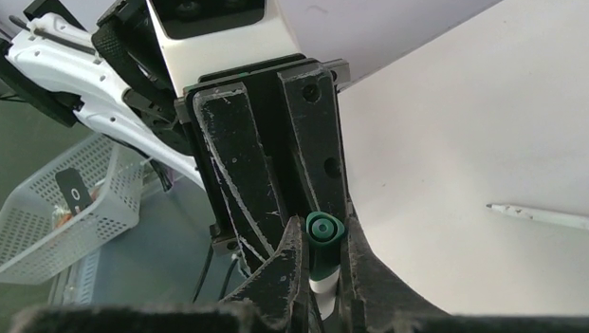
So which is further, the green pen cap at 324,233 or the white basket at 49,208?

That would be the white basket.

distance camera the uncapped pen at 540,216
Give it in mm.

Looks like 405 millimetres.

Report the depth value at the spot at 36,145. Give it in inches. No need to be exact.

Maybe 42 inches.

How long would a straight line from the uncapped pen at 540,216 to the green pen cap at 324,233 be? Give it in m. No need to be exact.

0.38 metres

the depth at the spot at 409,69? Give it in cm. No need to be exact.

Looks like 64 centimetres.

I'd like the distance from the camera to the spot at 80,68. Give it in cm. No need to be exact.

The camera is 38 centimetres from the spot at 80,68.

